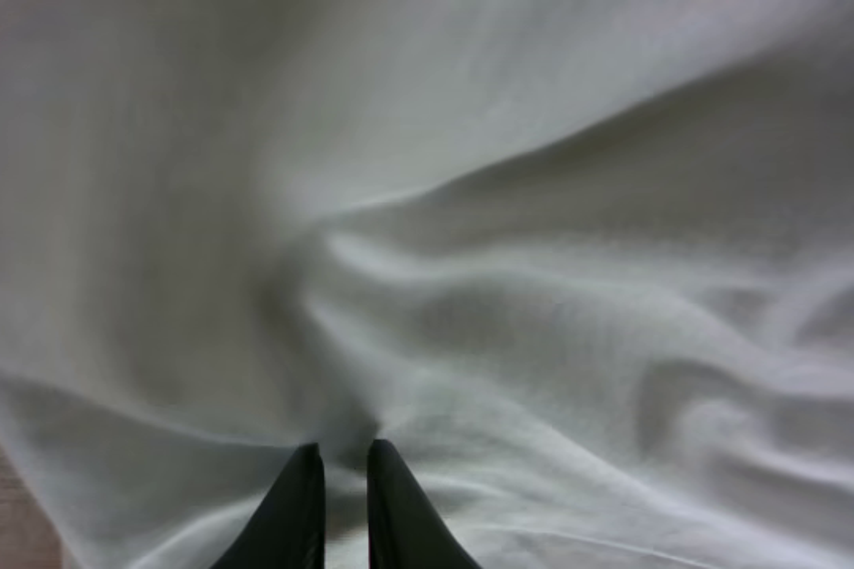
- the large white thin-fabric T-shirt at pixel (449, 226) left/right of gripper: right
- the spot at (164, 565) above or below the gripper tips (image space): below
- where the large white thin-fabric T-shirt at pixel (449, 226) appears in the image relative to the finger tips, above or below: above
